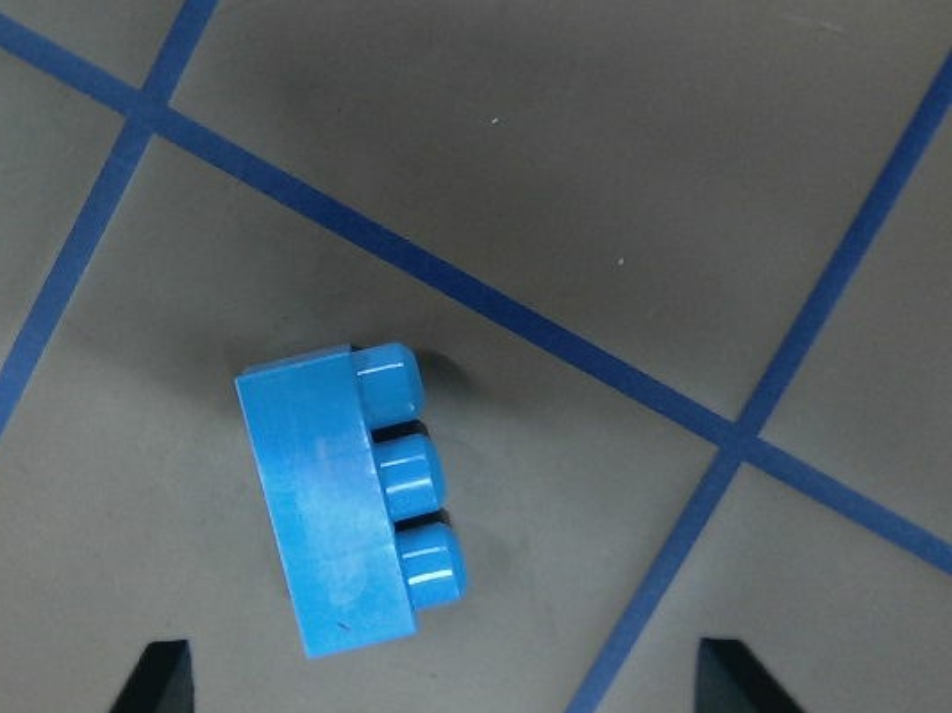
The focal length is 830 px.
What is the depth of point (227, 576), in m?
0.296
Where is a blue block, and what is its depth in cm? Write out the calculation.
Position in the image: (338, 486)
Opposite edges: (320, 350), (392, 638)
Apparent size = √((392 - 320)² + (638 - 350)²) = 297 px
Physical size ≈ 9.6 cm
Distance = focal length × physical size / apparent size = 830 × 9.6 / 297 = 26.8 cm
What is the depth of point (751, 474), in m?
0.296
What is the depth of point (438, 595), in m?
0.270
